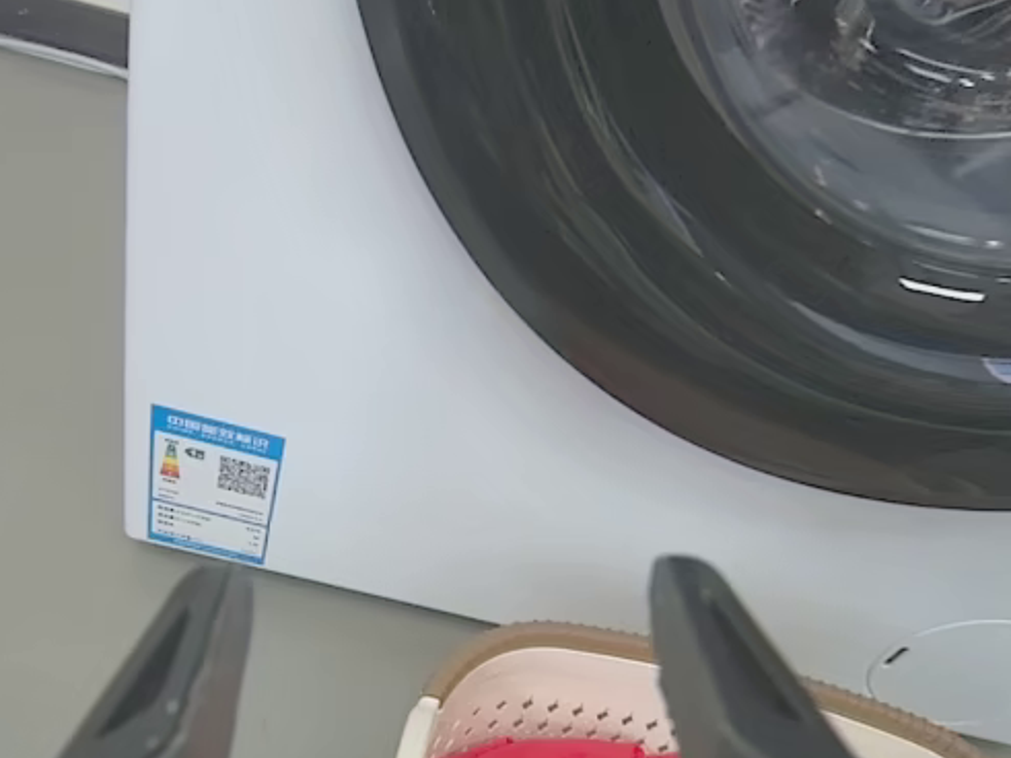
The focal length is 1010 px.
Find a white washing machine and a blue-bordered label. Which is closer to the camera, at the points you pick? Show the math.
White washing machine: at (921, 169), depth ≈ 40.4 cm
Blue-bordered label: at (215, 464), depth ≈ 55.7 cm
Compare the depths: 40.4 < 55.7
Answer: white washing machine
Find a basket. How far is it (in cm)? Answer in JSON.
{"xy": [544, 680], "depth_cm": 47.8}
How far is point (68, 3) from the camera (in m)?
0.998
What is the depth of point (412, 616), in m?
0.639
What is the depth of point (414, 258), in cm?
44.4
